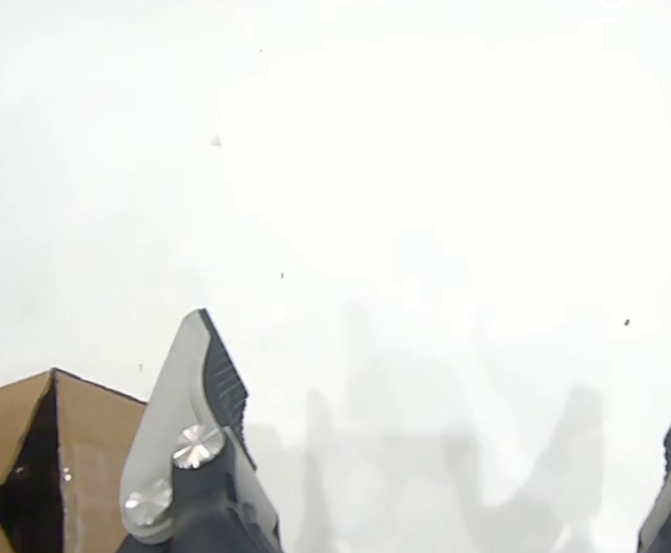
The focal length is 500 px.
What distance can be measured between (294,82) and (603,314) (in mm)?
237

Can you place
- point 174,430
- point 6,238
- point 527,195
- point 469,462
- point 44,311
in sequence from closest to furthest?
1. point 174,430
2. point 469,462
3. point 527,195
4. point 44,311
5. point 6,238

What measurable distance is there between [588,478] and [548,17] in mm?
297

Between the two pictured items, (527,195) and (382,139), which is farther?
(382,139)

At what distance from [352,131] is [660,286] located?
0.192 meters

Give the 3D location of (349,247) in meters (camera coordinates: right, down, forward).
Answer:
(0.011, -0.016, 0.265)

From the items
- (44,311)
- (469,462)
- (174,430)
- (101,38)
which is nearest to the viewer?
(174,430)

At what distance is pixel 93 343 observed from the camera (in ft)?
0.888

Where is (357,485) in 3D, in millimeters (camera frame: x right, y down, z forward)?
(11, 86, 209)

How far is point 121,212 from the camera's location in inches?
12.12

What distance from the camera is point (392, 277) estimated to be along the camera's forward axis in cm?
25.2

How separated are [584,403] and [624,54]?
0.764 feet

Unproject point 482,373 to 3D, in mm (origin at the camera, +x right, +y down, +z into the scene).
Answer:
(68, 43, 218)

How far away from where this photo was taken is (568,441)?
0.196 metres

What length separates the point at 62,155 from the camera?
340 millimetres

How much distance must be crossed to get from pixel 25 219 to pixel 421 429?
0.258m

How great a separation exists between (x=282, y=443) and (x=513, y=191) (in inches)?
6.79

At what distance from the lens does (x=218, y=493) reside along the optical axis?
0.271 feet

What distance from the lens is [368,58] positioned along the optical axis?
0.330 meters

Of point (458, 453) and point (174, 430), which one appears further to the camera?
point (458, 453)

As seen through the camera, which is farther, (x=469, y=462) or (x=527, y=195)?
(x=527, y=195)

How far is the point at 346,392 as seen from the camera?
22.9 cm

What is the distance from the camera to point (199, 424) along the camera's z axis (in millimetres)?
94
